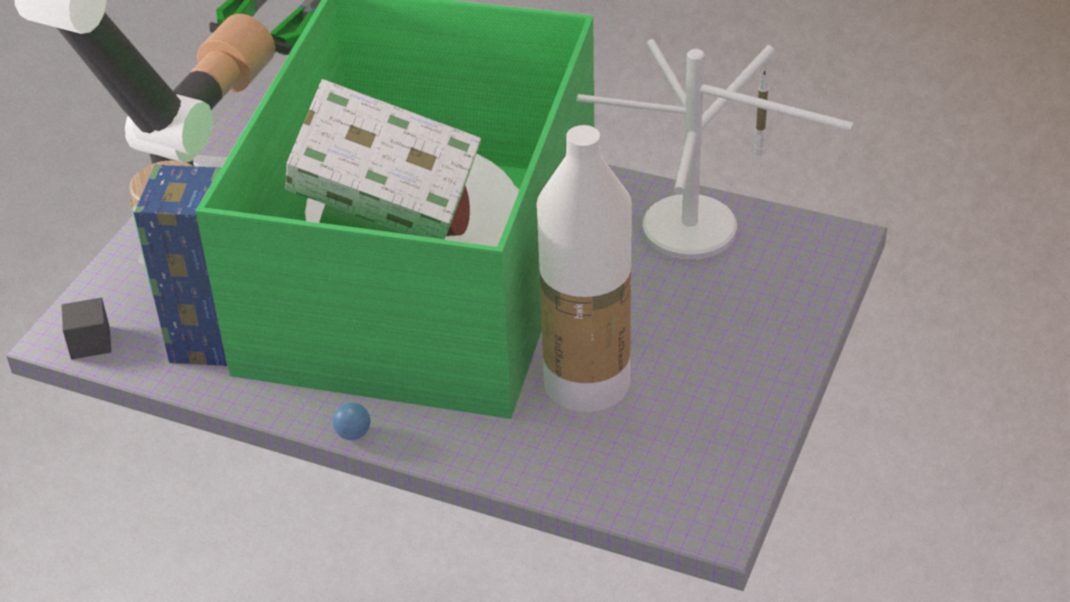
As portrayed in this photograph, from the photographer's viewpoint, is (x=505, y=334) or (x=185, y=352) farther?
(x=185, y=352)

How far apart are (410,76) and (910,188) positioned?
1303 millimetres

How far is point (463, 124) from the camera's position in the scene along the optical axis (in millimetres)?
2033

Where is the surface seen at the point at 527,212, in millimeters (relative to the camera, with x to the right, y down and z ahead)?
(-8, -85, 1699)

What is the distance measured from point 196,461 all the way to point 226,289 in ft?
3.074

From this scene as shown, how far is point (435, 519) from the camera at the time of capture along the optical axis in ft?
8.250

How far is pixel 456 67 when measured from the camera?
6.502 feet

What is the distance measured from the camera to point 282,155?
1865 millimetres

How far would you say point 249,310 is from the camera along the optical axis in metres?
1.745

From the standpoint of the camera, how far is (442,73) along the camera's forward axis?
1.992 metres

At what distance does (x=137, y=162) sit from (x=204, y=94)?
1254 millimetres

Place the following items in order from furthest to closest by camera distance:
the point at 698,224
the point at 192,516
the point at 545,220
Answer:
1. the point at 192,516
2. the point at 698,224
3. the point at 545,220

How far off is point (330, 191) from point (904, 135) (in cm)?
170.9

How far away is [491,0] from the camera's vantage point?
352.3 cm

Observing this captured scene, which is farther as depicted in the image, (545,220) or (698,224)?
(698,224)

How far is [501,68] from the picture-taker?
196.8 cm

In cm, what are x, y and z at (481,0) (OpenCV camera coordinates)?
(-10.8, -60.1, 352.5)
